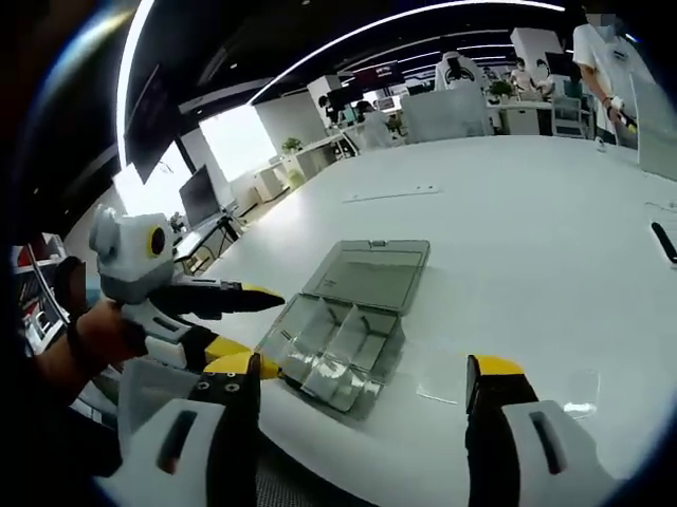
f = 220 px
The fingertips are 11.3cm off the table.
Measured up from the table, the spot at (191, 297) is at 16.3cm.
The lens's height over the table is 22.9cm.
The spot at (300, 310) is 2.7cm above the table.
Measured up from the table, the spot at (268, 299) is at 10.9cm.
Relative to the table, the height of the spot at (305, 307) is 2.5cm.
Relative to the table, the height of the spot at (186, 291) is 17.0cm.
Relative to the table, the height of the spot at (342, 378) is 0.0cm.
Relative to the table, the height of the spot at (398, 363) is 0.0cm.
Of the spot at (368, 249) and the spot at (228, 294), the spot at (228, 294) is higher.
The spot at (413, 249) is 4.0cm above the table.
